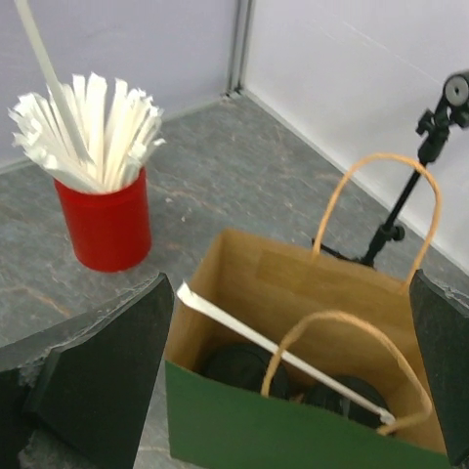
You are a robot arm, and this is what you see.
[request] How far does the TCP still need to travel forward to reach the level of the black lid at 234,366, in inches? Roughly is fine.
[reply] Approx. 3 in.
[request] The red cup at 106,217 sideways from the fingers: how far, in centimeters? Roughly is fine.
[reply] Left by 23 cm.
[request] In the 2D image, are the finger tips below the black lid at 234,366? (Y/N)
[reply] N.
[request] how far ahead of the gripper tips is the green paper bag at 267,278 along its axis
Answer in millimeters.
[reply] Approx. 115 mm.
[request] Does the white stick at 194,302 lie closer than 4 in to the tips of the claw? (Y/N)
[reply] N.
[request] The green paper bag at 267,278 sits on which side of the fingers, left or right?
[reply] Left.
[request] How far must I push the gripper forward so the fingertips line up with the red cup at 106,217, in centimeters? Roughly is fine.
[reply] Approx. 25 cm.
